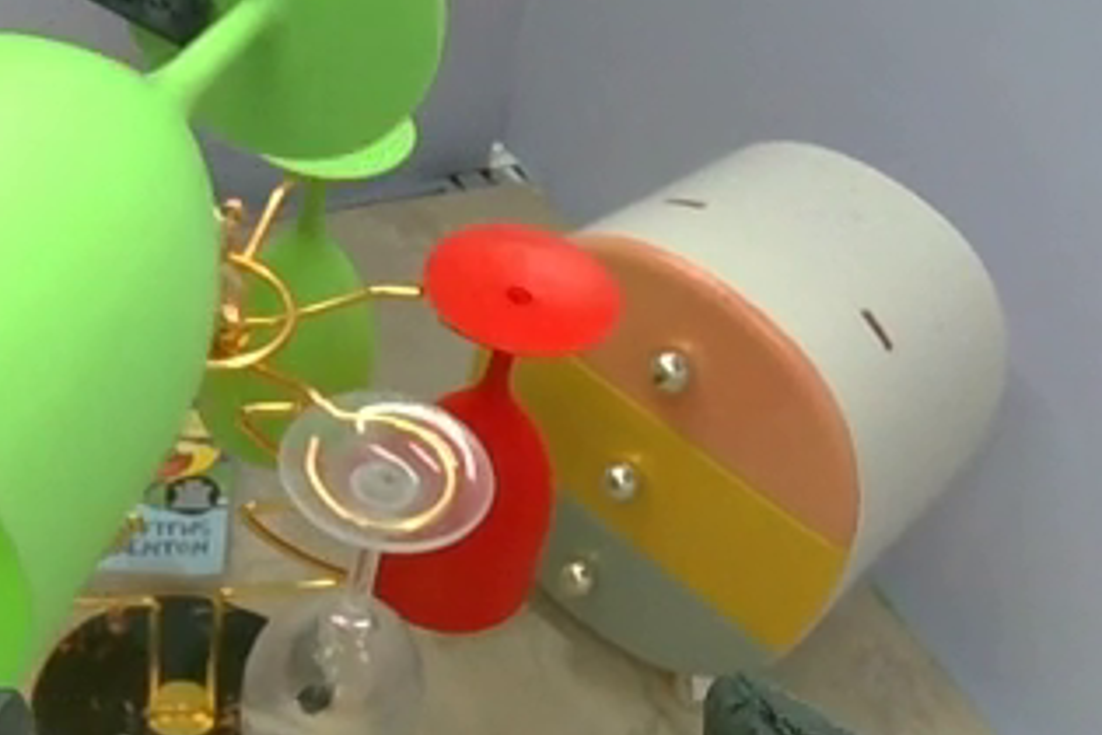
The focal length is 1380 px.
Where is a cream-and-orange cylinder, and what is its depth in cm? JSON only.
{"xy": [792, 383], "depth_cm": 61.2}
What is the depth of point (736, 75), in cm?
88.7
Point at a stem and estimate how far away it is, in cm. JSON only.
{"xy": [239, 26], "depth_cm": 27.0}
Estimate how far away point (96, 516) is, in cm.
18.0
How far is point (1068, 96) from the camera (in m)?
0.690
